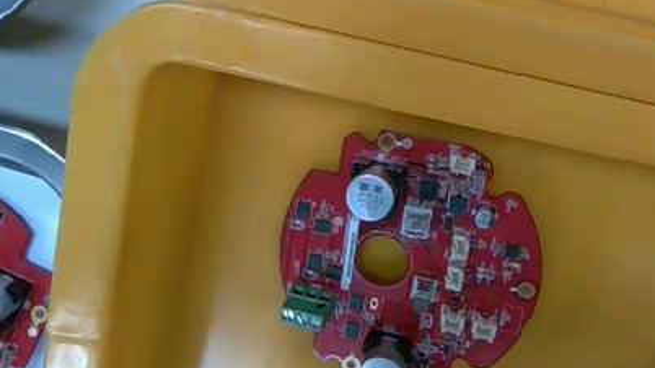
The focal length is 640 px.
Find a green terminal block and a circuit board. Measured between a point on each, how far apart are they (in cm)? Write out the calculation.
Green terminal block: at (305, 308), depth: about 21.8 cm
Circuit board: at (471, 276), depth: about 21.9 cm
Difference in the image plane: about 5.8 cm
Depth difference = 21.9 - 21.8 = 0.1 cm
Total distance = sqrt(difference in the image plane^2 + depth difference^2) = sqrt(5.8^2 + 0.1^2) = 5.8 cm
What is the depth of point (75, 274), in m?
0.17
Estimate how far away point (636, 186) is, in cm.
22.6
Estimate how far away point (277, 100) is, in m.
0.22
